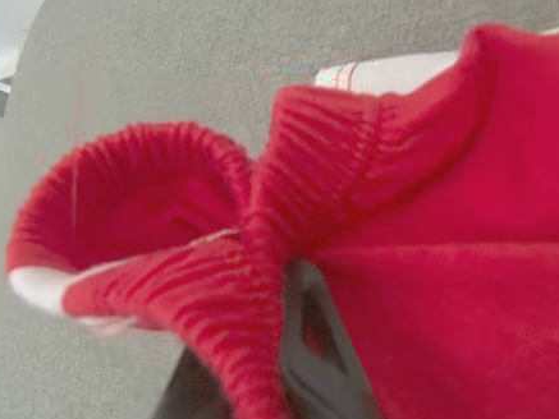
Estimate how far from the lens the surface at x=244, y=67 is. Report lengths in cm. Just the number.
26.4
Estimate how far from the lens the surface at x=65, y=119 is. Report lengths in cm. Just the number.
35.9
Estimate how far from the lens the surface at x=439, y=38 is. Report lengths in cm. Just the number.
20.3
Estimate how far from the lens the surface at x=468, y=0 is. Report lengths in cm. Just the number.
20.2
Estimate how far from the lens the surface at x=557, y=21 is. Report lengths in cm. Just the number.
17.8
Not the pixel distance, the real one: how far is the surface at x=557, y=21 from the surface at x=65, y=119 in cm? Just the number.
27.0
